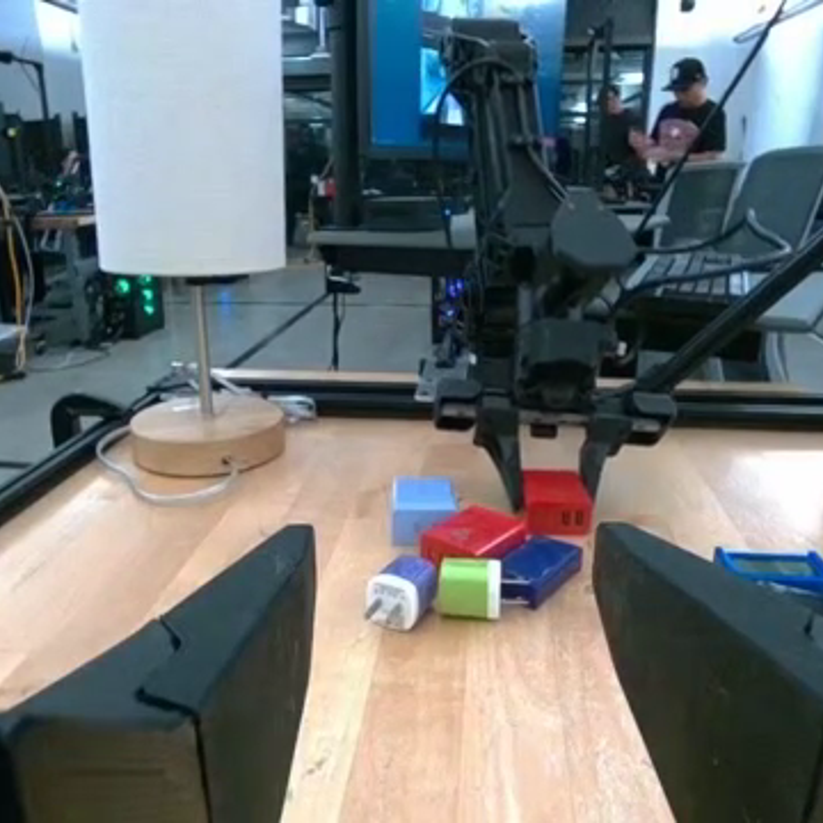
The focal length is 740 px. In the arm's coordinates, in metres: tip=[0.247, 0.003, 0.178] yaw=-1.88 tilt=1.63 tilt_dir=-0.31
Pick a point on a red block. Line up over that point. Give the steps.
Red block: at (481, 533)
Going straight down, the gripper lands: below the image
Gap right in the image ≈ 0.049 m
Gap up in the image ≈ 0.325 m
Image right, in the arm's axes = (cos(yaw), sin(yaw)) = (cos(-1.88), sin(-1.88)) = (-0.304, -0.953)
Image up, in the arm's axes = (-sin(yaw), cos(yaw)) = (0.953, -0.304)
Move = gap right · image right + gap up · image up = 0.049 · (-0.304, -0.953) + 0.325 · (0.953, -0.304) = (0.295, -0.145) m
New position = tip + move = (0.247, 0.003) + (0.295, -0.145) = (0.542, -0.142) m
Length of the move = √(0.295² + (-0.145)²) = 0.329 m
Lined up to begin with (within 0.02 m)? 0.329 ≥ 0.02, so no
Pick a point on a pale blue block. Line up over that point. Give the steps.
Pale blue block: at (426, 501)
Going straight down, the gripper lands: below the image
Gap right in the image ≈ 0.017 m
Gap up in the image ≈ 0.374 m
Image right, in the arm's axes = (cos(yaw), sin(yaw)) = (cos(-1.88), sin(-1.88)) = (-0.304, -0.953)
Image up, in the arm's axes = (-sin(yaw), cos(yaw)) = (0.953, -0.304)
Move = gap right · image right + gap up · image up = 0.017 · (-0.304, -0.953) + 0.374 · (0.953, -0.304) = (0.351, -0.130) m
New position = tip + move = (0.247, 0.003) + (0.351, -0.130) = (0.598, -0.127) m
Length of the move = √(0.351² + (-0.130)²) = 0.374 m
Lined up to begin with (within 0.02 m)? 0.374 ≥ 0.02, so no
